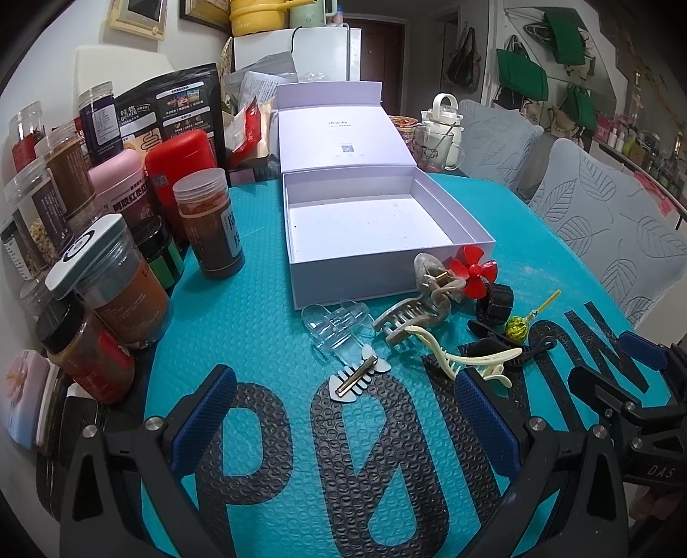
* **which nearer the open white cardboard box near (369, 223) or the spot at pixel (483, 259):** the spot at pixel (483, 259)
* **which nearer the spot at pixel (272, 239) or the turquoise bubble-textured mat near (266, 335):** the turquoise bubble-textured mat near (266, 335)
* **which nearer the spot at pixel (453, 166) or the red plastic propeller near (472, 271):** the red plastic propeller near (472, 271)
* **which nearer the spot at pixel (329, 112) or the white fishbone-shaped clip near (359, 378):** the white fishbone-shaped clip near (359, 378)
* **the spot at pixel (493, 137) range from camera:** 67.9 centimeters
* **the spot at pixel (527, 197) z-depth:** 158.3 centimeters
